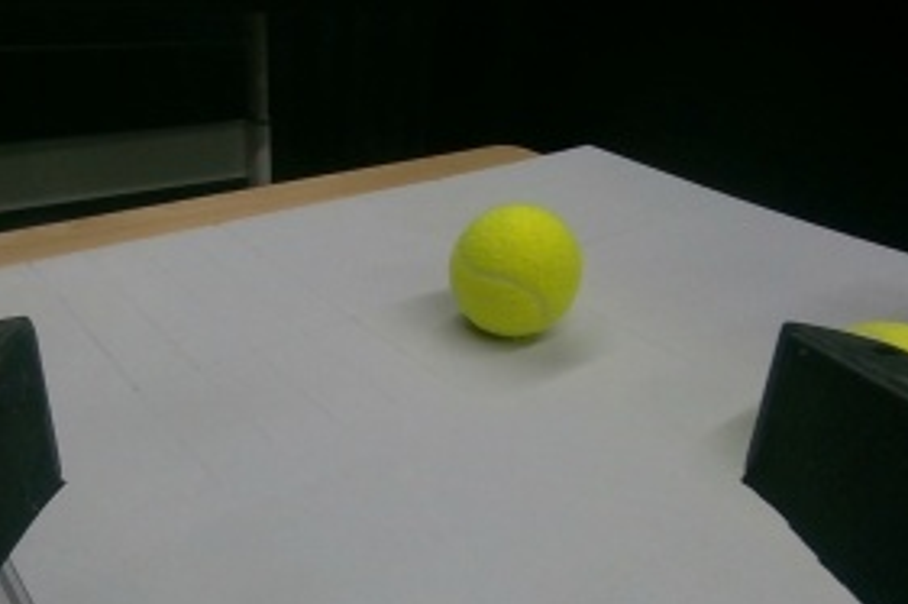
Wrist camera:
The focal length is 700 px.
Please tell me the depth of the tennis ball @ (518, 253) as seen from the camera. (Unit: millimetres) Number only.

329

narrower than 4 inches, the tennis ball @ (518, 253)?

yes

